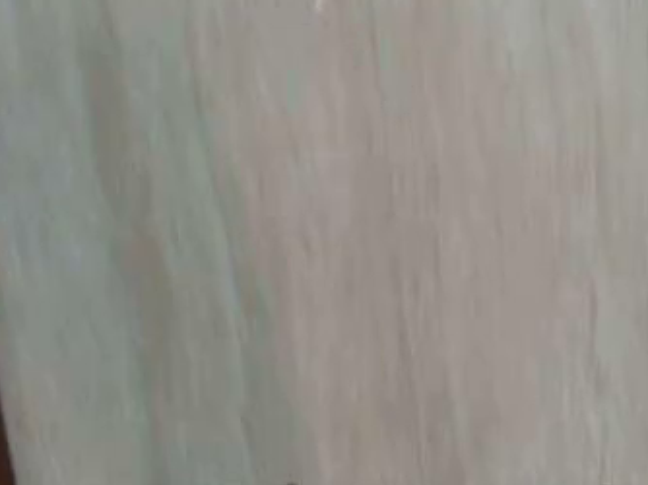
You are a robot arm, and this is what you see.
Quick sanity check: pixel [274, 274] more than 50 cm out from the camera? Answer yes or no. no
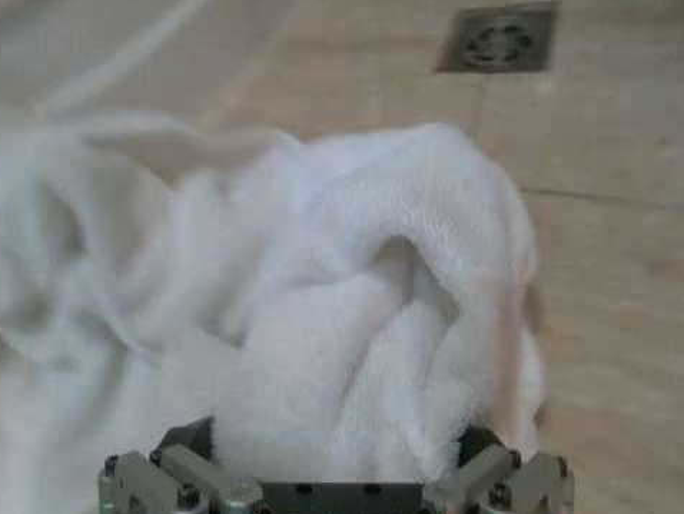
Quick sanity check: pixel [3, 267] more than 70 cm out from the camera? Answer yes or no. no
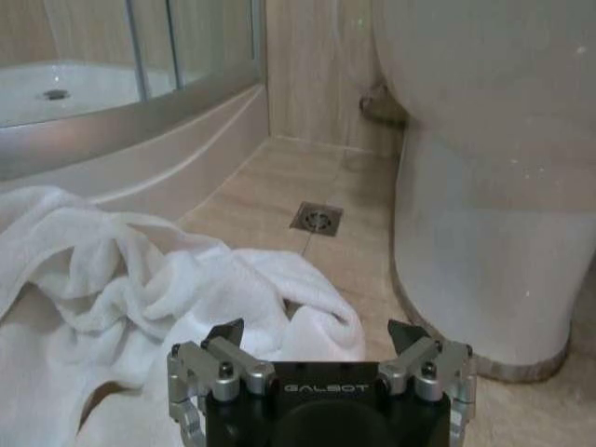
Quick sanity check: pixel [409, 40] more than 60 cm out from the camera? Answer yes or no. no
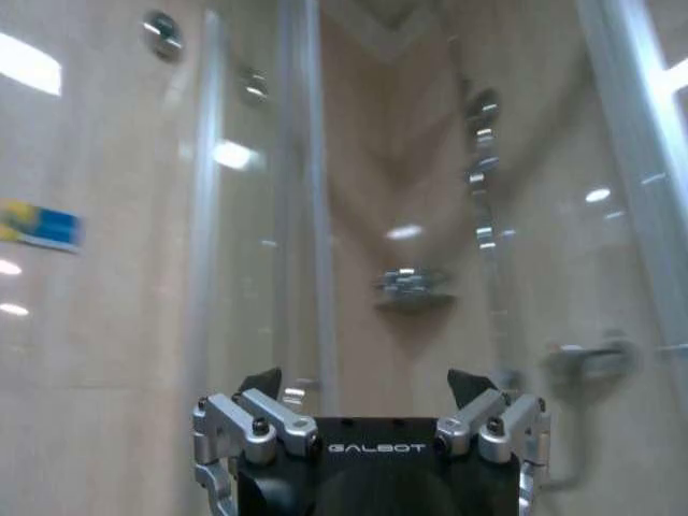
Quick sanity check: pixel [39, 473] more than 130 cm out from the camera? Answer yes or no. no
